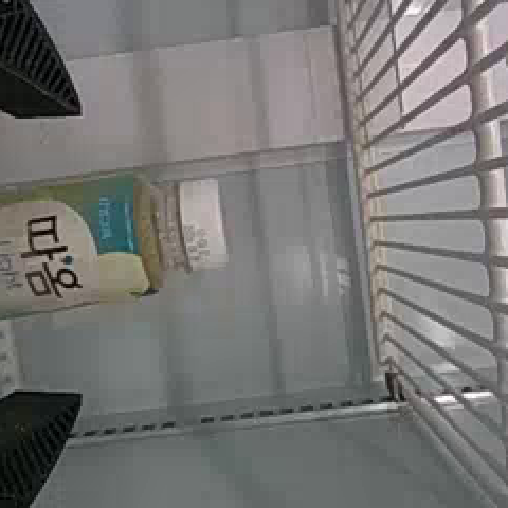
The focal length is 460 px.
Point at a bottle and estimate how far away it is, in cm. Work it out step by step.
Position in the image: (1, 255)
Edges: (32, 188), (50, 310)
Size in the image = sqrt((50 - 32)^2 + (310 - 188)^2) = 123 px
Real size: about 5.1 cm
Depth = focal length * real size / size in the image = 460 * 5.1 / 123 = 19.1 cm
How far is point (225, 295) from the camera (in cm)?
36.4
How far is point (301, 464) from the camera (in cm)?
25.9
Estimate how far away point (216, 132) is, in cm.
33.6
